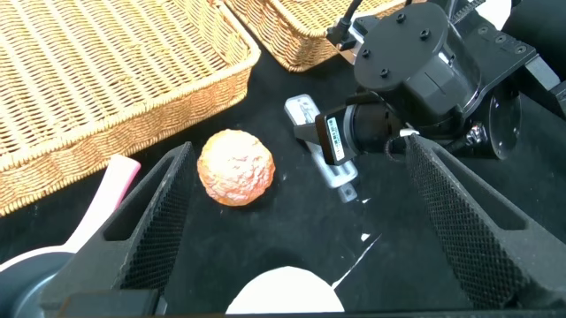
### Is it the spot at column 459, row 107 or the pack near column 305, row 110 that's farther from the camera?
the pack near column 305, row 110

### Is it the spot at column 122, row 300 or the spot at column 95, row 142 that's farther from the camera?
the spot at column 95, row 142

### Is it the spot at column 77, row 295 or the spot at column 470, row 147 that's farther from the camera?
the spot at column 470, row 147

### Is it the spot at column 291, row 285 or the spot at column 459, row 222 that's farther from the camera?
the spot at column 291, row 285

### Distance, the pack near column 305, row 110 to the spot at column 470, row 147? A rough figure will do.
approx. 20 centimetres

